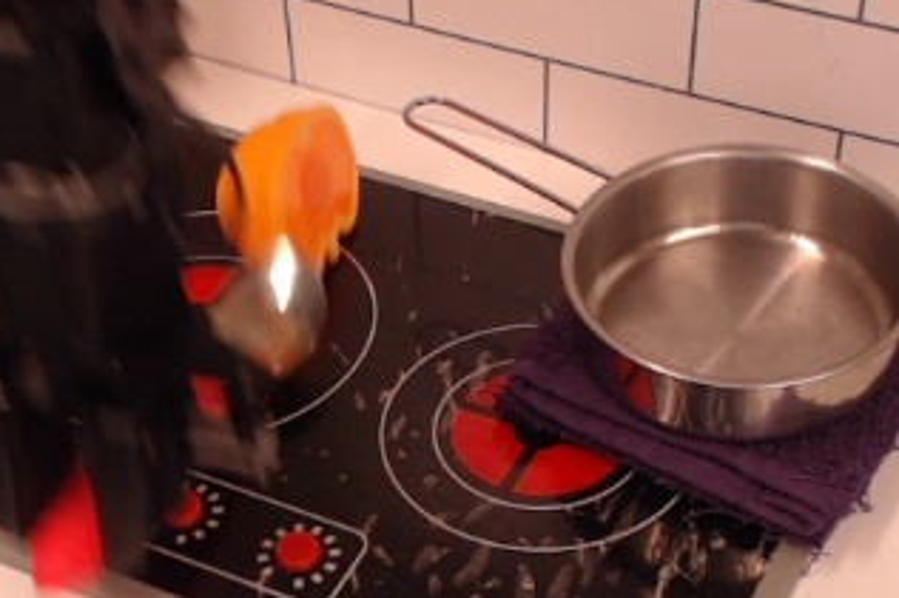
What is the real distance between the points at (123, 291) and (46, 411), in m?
0.042
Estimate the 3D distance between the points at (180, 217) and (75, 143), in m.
0.055
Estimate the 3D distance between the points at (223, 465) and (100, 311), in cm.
4.7
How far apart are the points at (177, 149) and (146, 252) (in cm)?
2.5
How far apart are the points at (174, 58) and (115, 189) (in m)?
0.036
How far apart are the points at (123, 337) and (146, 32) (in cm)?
7.3
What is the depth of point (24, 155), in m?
0.364
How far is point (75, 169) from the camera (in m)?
0.363
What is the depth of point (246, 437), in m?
0.403
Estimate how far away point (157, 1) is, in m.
0.366
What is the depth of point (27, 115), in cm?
35.7
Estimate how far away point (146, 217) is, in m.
0.396
